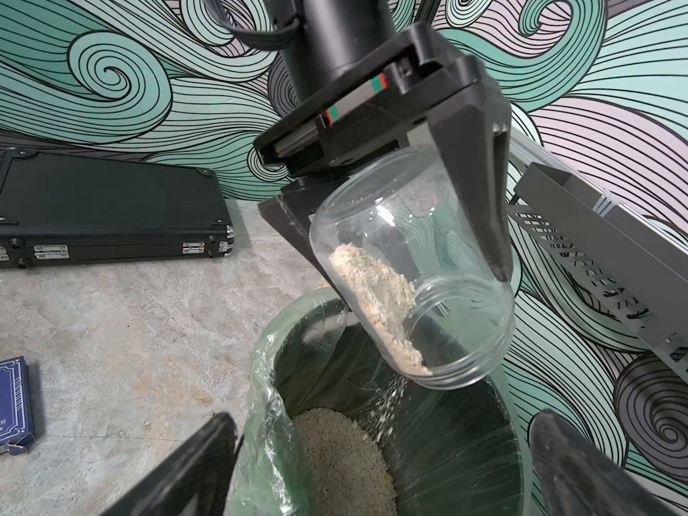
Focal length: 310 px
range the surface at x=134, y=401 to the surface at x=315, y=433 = 22.2 centimeters
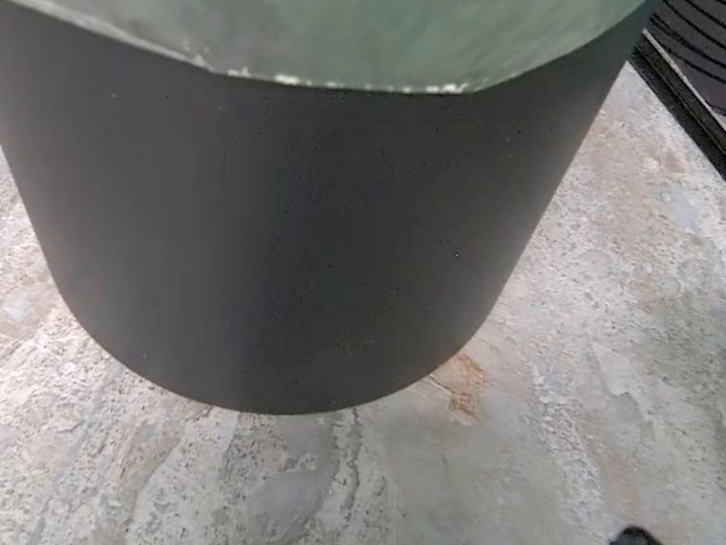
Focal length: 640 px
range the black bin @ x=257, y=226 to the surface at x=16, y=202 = 14.1 centimeters
